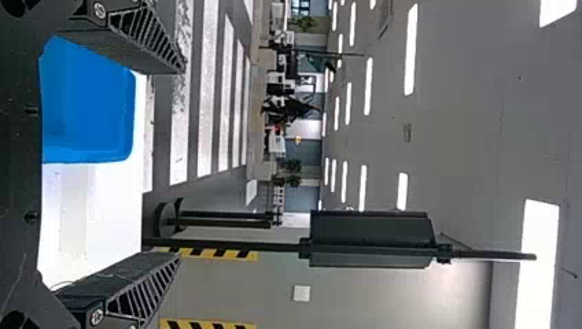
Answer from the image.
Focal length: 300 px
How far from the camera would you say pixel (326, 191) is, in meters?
8.863 m
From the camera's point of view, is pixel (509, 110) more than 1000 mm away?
yes
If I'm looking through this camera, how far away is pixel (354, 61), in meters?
7.178 m
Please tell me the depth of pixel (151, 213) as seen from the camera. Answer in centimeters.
210.5 cm
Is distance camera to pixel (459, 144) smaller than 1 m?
no
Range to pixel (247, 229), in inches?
97.5 in
